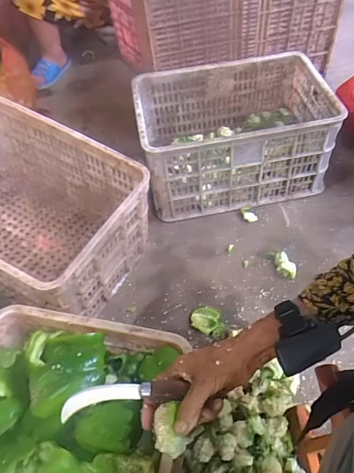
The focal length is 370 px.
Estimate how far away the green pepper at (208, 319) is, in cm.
93.3
